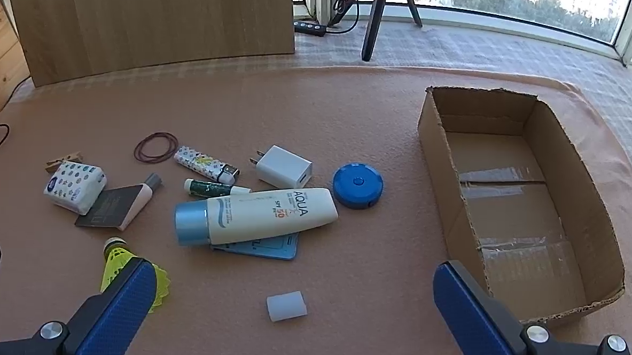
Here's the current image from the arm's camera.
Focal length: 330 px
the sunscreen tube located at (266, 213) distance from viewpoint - 11.0 inches
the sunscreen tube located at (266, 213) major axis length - 5.6 inches
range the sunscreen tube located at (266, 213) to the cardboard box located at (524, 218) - 10.6 inches
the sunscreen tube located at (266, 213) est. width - 1.6 inches
